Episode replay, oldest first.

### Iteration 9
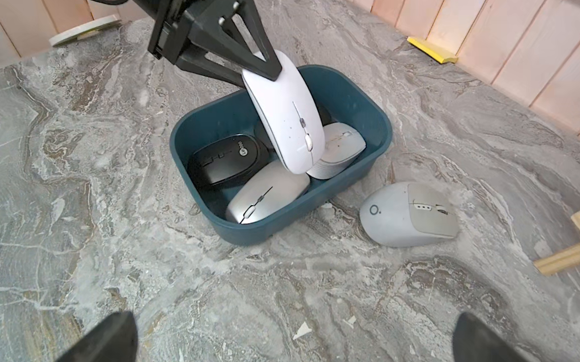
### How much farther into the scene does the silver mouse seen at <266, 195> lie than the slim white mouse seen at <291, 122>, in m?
0.090 meters.


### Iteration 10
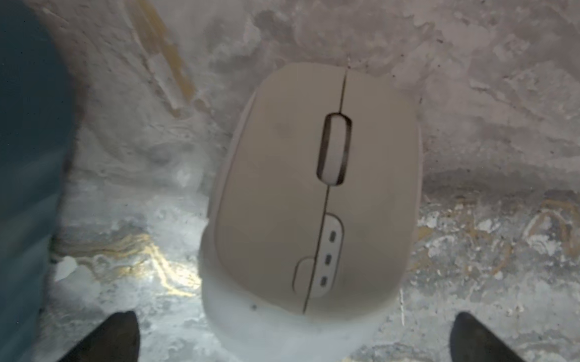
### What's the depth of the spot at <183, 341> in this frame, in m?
0.153 meters.


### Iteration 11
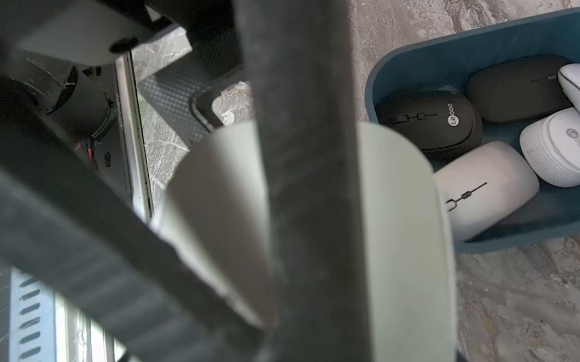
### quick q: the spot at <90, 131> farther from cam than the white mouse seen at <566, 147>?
Yes.

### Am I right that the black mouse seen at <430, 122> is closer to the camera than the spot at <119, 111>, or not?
Yes.


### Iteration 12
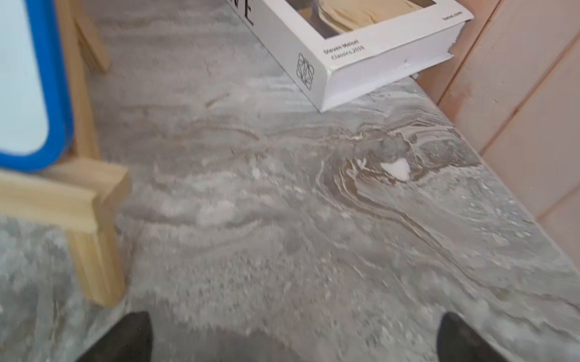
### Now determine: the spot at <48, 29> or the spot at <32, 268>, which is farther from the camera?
The spot at <32, 268>.

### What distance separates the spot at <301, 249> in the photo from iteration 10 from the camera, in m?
0.096 meters.

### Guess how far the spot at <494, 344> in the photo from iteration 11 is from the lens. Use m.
0.274 meters.

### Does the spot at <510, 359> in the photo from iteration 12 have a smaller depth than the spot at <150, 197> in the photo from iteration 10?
No.

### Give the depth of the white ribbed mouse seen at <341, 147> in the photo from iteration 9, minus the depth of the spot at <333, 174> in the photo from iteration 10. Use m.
0.334 meters.

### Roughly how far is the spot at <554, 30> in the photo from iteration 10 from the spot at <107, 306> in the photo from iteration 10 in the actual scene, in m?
0.196 meters.

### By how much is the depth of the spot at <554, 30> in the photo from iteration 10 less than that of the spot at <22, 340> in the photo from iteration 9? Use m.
0.220 meters.

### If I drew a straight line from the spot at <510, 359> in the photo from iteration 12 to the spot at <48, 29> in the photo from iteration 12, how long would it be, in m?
0.242 meters.

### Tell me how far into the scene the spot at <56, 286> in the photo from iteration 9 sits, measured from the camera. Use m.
0.354 meters.

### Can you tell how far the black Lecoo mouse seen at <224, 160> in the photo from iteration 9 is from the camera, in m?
0.411 meters.

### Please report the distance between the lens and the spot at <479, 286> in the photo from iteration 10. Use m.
0.138 meters.

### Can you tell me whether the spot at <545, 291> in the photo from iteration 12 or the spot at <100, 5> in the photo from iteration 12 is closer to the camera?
The spot at <545, 291> in the photo from iteration 12.

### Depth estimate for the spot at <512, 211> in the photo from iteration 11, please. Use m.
0.277 meters.

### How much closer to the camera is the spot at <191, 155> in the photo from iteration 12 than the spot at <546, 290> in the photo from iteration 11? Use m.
0.042 meters.

